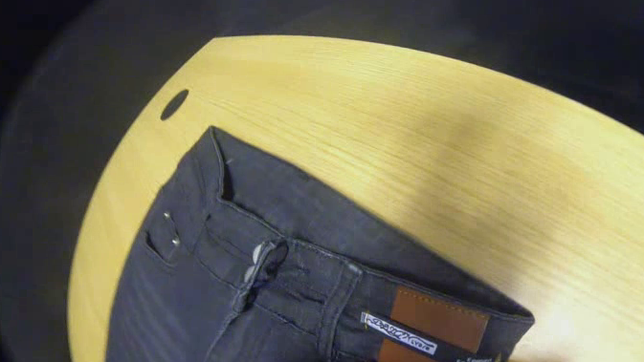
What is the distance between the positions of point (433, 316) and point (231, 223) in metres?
0.144

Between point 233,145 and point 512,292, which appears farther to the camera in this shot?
point 233,145

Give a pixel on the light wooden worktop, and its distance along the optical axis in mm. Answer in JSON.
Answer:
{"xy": [487, 180], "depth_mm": 158}

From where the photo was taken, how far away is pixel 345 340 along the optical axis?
5.15 inches

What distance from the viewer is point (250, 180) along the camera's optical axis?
0.221 m

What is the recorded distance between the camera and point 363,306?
132 millimetres

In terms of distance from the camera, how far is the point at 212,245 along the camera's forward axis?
20.2cm

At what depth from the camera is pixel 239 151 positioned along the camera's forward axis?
250mm

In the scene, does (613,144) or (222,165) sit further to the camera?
(222,165)

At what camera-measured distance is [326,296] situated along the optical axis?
14.8 cm

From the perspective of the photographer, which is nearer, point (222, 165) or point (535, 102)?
point (535, 102)

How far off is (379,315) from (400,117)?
151 millimetres

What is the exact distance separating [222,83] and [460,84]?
0.285 m

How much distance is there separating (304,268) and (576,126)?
0.657 feet

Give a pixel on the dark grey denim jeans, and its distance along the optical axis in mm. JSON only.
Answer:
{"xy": [230, 303], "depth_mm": 175}

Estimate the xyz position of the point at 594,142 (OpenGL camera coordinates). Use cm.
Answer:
(16.6, 4.0, -13.8)

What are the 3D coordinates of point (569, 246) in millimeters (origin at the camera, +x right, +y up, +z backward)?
(128, -35, -118)

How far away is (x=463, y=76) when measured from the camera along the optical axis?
0.681ft

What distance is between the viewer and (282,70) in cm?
31.1
